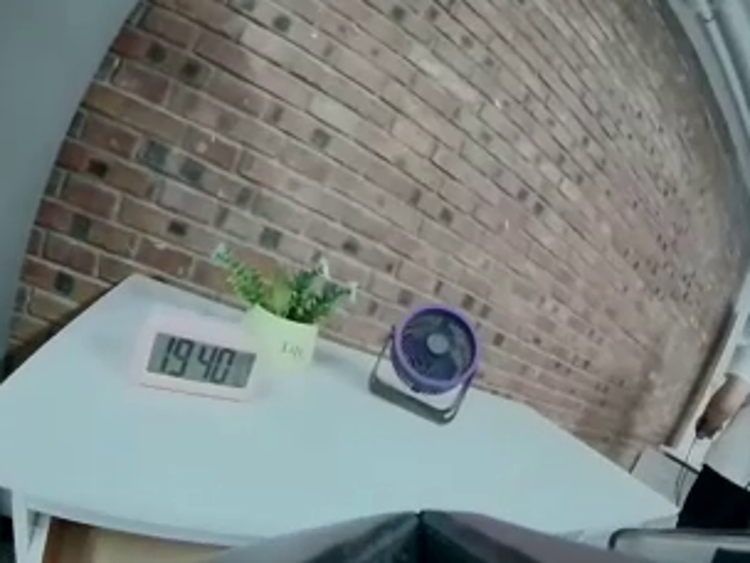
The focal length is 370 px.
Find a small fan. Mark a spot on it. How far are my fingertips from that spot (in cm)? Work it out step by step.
Where the fingertips would meet: at (441, 506), depth ≈ 11.0 cm
Small fan: at (425, 369), depth ≈ 61.2 cm
Forward = object depth - fingertip depth = 61.2 - 11.0 = 50.2 cm
Right of the fingertips ≈ 0.8 cm
Down from the fingertips ≈ 0.2 cm
Distance = √(forward² + right² + down²) = √(50.2² + 0.8² + 0.2²) = 50.2 cm
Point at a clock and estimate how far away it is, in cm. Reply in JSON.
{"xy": [183, 351], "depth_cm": 32.7}
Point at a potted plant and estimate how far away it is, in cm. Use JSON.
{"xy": [289, 302], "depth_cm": 54.4}
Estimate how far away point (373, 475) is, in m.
0.385
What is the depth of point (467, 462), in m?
0.531
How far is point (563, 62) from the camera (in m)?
0.910
